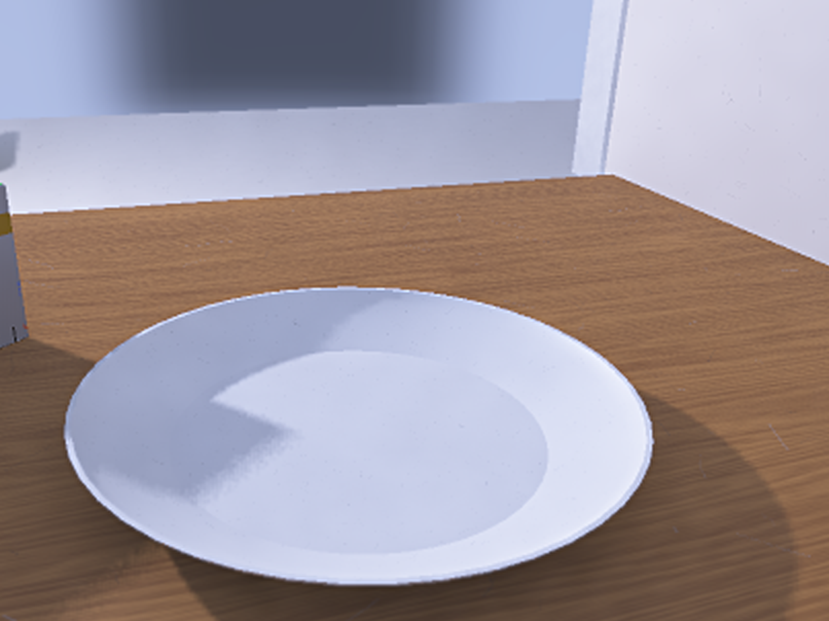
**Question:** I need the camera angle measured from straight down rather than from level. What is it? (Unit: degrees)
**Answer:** 67

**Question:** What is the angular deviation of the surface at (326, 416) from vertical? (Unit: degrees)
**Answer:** 90

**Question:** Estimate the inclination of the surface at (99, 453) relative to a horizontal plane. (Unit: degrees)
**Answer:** 31

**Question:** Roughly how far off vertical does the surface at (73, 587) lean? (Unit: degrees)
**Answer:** 90

